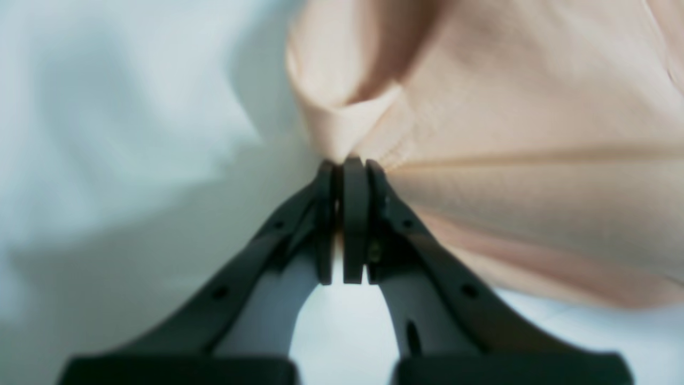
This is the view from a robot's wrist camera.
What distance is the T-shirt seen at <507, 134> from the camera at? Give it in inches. 5.5 in
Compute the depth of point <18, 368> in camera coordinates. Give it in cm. 13.7 cm
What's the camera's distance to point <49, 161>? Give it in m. 0.150 m
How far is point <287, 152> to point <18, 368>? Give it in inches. 6.6 in
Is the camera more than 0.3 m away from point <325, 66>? no
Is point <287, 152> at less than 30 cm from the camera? yes
